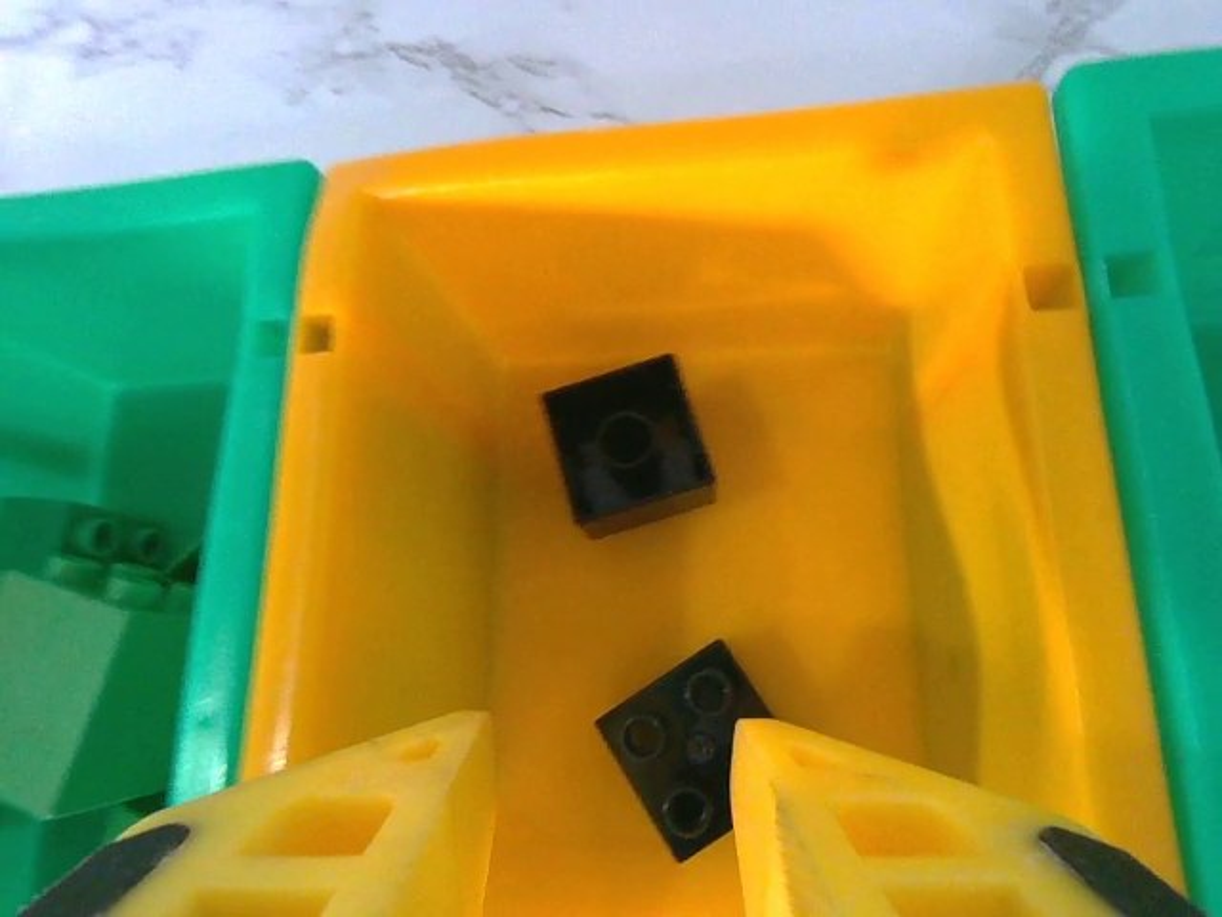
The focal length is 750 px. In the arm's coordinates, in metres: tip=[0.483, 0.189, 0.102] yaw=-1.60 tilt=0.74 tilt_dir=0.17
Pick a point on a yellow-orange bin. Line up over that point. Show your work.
Yellow-orange bin: at (363, 497)
Where the gripper would land: (670, 730)
Gap right in the image ≈ -0.045 m
Gap up in the image ≈ 0.038 m
Image right, in the arm's axes = (cos(yaw), sin(yaw)) = (cos(-1.60), sin(-1.60)) = (-0.029, -1.000)
Image up, in the arm's axes = (-sin(yaw), cos(yaw)) = (1.000, -0.029)
Move = gap right × image right + gap up × image up = -0.045 × (-0.029, -1.000) + 0.038 × (1.000, -0.029) = (0.039, 0.044) m
New position = tip + move = (0.483, 0.189) + (0.039, 0.044) = (0.522, 0.233) m
Length of the move = √(0.039² + 0.044²) = 0.059 m
Lined up before moving (within 0.02 m)? 0.059 ≥ 0.02, so no
